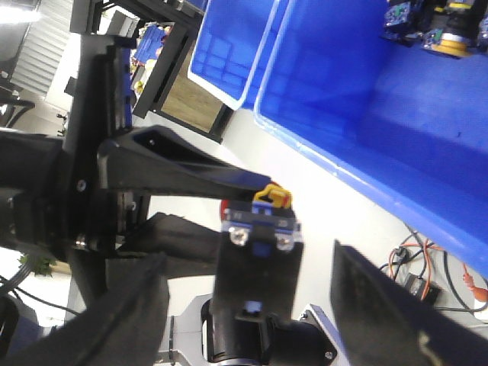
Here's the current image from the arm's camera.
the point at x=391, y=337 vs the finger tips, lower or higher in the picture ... Lower.
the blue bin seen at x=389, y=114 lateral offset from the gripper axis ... Right: 18.6 cm.
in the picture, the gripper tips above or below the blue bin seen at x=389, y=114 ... Below.
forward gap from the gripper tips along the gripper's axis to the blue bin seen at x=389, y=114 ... 39.2 cm.
